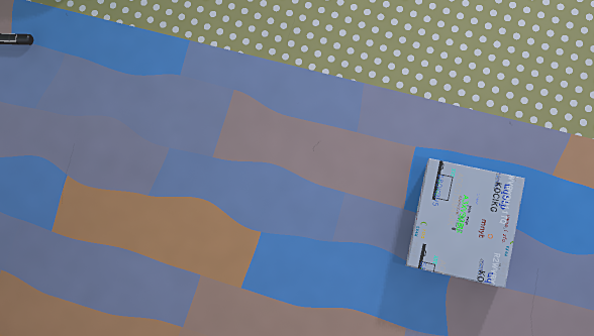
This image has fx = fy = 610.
> Depth of the spot at pixel (463, 213) from the viewer?
Options: 8.3 inches | 1.9 inches | 17.4 inches | 3.9 inches
17.4 inches
> How far into the scene is the box located at (466, 222), counting from the camera?
Options: 30.4 inches | 17.4 inches
17.4 inches
> Not the pixel distance, the real one: how far is the spot at pixel (540, 61) from the box located at (466, 222)?
Options: 3.2 inches | 5.9 inches
5.9 inches
> How far is the spot at pixel (460, 197) from me, looking through this camera?
Options: 4.6 inches | 2.4 inches | 17.5 inches | 9.0 inches
17.5 inches
> From the camera's point of view, which is nearer: the spot at pixel (480, 273) or the spot at pixel (403, 17)?
Options: the spot at pixel (480, 273) | the spot at pixel (403, 17)
the spot at pixel (480, 273)
